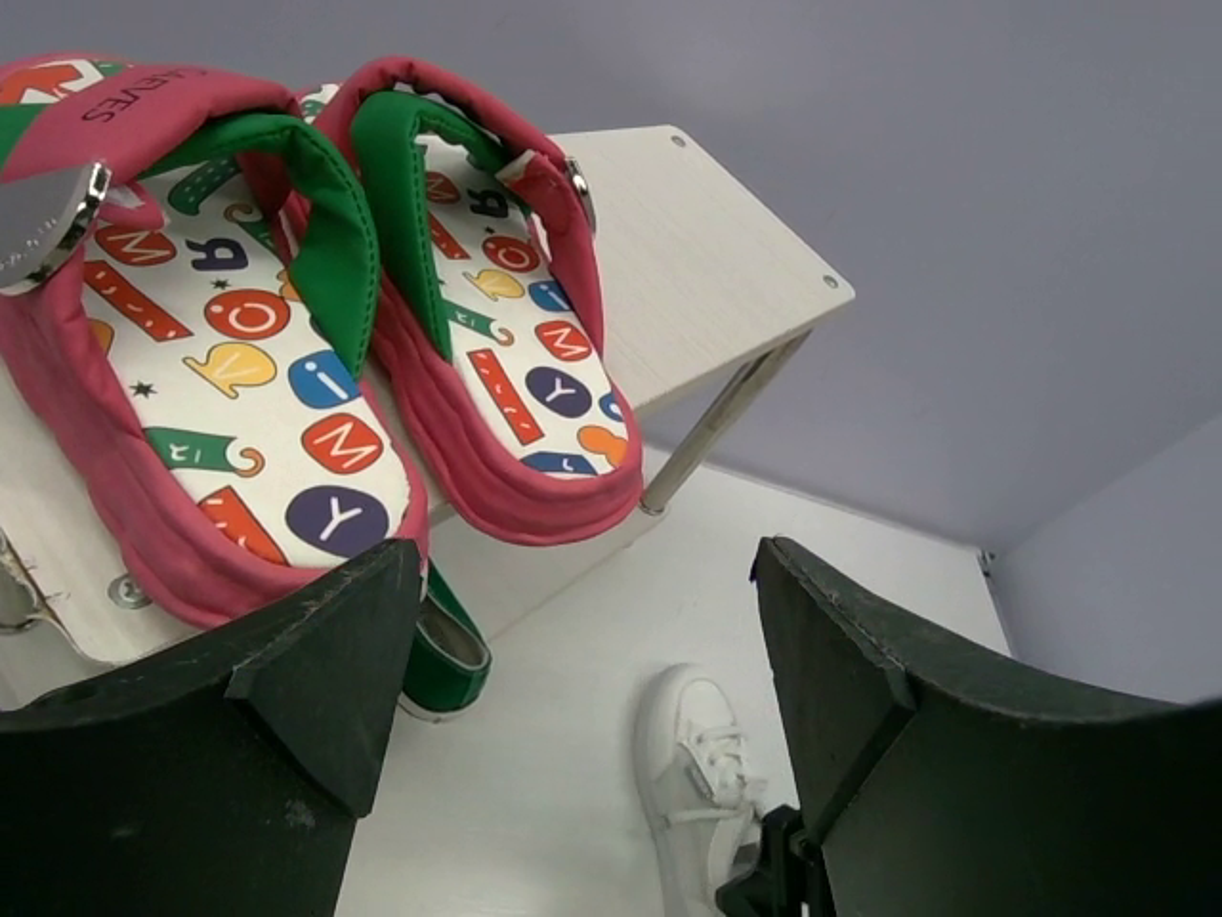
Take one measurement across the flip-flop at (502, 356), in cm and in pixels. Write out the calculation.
Physical size ≈ 17.8 cm
Endpoints: (415, 61), (557, 541)
Size in the image = √((557 − 415)² + (541 − 61)²) = 501 px
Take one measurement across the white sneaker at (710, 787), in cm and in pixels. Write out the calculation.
Physical size ≈ 9.2 cm
Endpoints: (643, 802), (756, 777)
Size in the image = √((756 − 643)² + (802 − 777)²) = 116 px
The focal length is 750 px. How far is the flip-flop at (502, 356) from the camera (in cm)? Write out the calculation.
Depth = focal length × physical size ÷ size in the image = 750 × 17.8 ÷ 501 = 26.6 cm
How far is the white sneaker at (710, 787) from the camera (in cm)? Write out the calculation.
Depth = focal length × physical size ÷ size in the image = 750 × 9.2 ÷ 116 = 59.5 cm
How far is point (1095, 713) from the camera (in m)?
0.061
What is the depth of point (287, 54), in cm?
54.6
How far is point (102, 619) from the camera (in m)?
0.197
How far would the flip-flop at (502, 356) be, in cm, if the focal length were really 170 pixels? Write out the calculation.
Depth = focal length × physical size ÷ size in the image = 170 × 17.8 ÷ 501 = 6.0 cm
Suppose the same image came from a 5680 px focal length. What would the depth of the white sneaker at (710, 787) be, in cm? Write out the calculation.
Depth = focal length × physical size ÷ size in the image = 5680 × 9.2 ÷ 116 = 450.5 cm
